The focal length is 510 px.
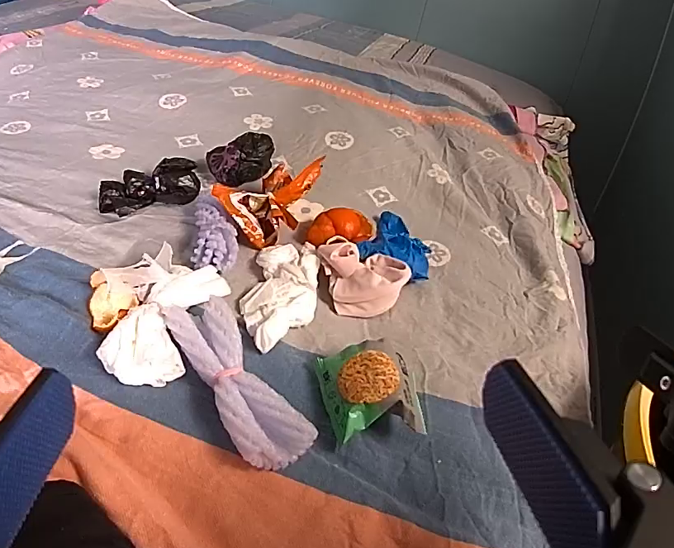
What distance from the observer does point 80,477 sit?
0.27m

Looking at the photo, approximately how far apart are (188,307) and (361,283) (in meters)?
0.16

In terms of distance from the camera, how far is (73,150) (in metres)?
0.60

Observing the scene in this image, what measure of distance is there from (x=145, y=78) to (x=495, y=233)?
2.117ft

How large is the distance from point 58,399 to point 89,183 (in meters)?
0.52

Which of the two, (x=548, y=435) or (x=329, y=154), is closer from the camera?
(x=548, y=435)

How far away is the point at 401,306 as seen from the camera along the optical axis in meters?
0.51

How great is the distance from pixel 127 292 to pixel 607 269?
1520 millimetres

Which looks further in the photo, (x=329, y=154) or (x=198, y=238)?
(x=329, y=154)

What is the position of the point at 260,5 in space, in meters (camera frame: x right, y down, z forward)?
(-0.279, -1.040, 1.763)

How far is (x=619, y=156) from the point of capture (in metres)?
1.67

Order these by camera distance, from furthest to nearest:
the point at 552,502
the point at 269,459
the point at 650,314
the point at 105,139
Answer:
the point at 650,314, the point at 105,139, the point at 269,459, the point at 552,502

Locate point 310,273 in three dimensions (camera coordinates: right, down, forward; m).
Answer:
(-0.025, -0.001, 0.482)

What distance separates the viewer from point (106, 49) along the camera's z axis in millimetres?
875

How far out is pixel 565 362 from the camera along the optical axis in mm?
482

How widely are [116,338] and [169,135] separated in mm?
430

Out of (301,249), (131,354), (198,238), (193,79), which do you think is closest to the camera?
(131,354)

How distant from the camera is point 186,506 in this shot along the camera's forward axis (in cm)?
28.0

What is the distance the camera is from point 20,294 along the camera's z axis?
14.74 inches

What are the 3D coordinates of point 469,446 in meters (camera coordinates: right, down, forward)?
(0.105, 0.135, 0.373)

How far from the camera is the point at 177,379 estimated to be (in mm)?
356

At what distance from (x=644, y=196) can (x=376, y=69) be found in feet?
3.14

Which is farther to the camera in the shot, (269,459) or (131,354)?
(131,354)
